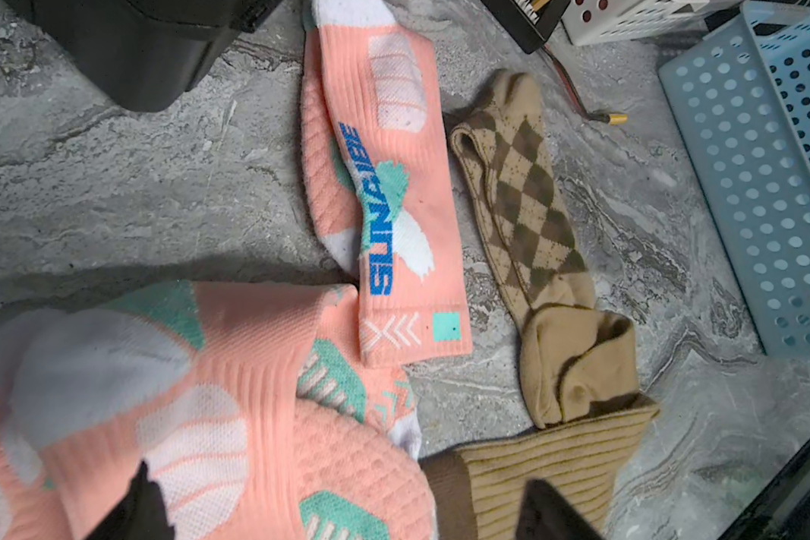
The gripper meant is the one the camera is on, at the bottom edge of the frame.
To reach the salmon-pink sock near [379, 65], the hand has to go right.
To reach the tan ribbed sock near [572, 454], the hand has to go right.
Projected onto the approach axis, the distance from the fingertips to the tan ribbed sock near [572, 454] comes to 150 mm.
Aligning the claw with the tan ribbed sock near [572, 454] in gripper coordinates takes 135 mm to the right and 165 mm down.
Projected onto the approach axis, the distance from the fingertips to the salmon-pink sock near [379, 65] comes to 243 mm.
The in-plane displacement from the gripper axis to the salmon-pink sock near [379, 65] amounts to 20 mm to the right and 30 mm up.
